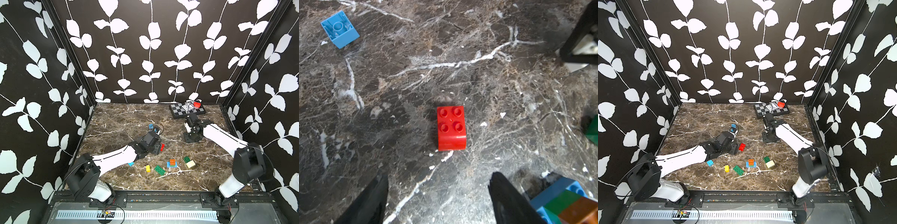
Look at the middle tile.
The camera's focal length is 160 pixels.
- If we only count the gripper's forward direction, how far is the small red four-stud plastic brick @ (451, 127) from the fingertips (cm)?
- It's 8.0 centimeters.
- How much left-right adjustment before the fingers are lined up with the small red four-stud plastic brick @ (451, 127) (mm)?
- 16 millimeters right, roughly.
